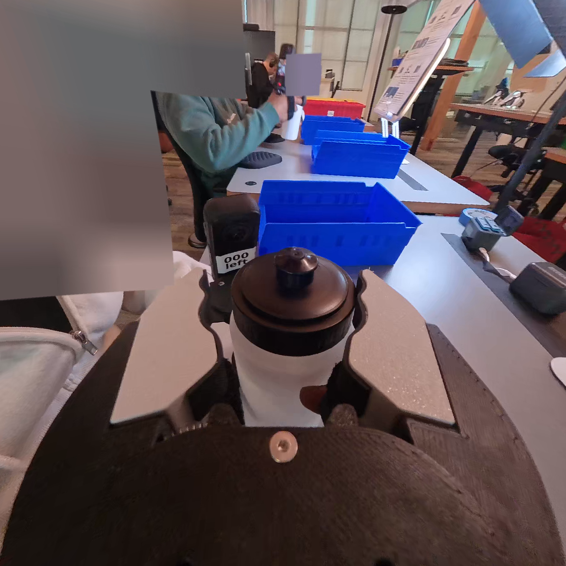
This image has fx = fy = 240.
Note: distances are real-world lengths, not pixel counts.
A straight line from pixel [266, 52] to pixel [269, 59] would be 192.4 centimetres long.
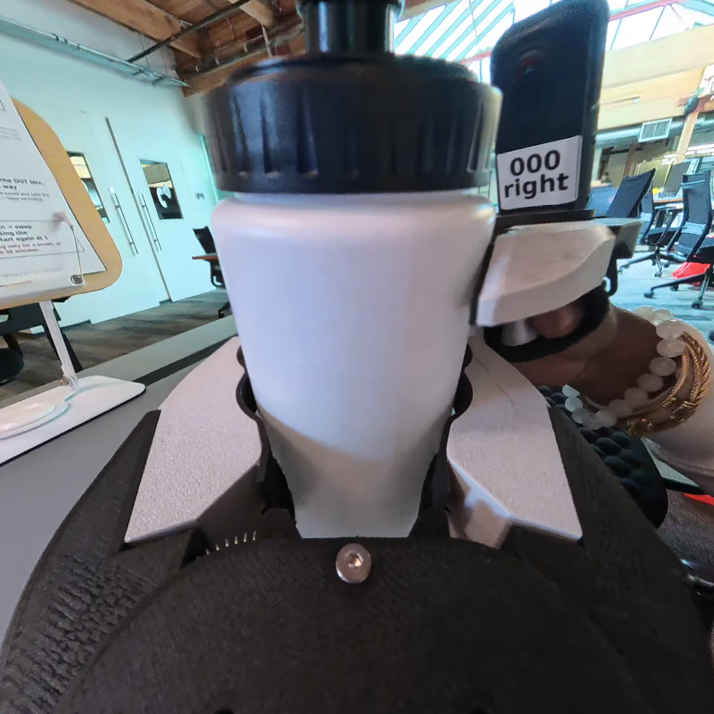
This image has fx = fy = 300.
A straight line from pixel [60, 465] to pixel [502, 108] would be 46.2 centimetres long.
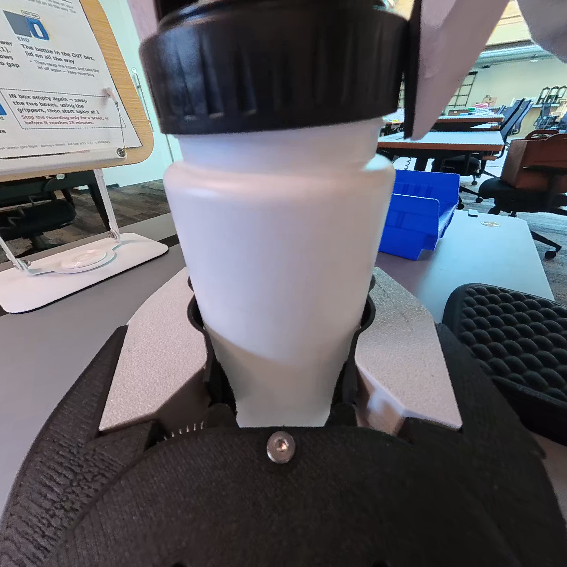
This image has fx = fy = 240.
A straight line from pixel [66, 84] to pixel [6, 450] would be 42.1 centimetres long.
